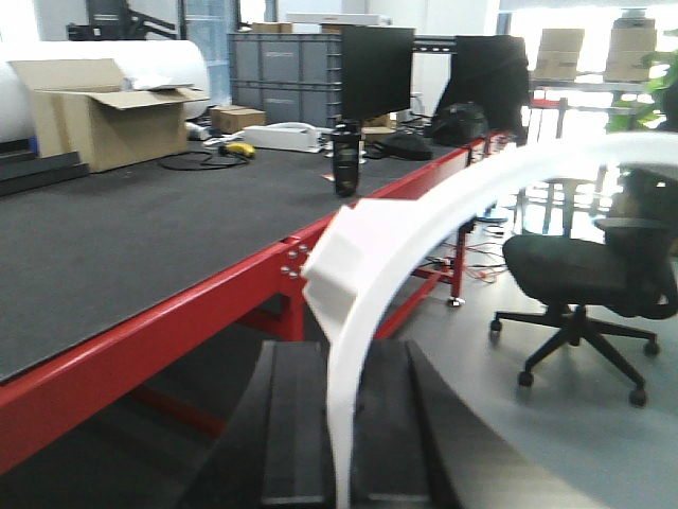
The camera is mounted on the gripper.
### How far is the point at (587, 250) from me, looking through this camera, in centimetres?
About 203 centimeters

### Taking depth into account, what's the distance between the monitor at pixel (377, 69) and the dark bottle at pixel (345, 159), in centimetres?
About 61 centimeters

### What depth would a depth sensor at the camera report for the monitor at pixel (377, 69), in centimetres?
About 186 centimeters

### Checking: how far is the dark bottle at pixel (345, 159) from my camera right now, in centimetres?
About 140 centimeters

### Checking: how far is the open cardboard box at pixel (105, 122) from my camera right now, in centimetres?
About 162 centimeters

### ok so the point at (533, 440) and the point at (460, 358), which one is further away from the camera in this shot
The point at (460, 358)

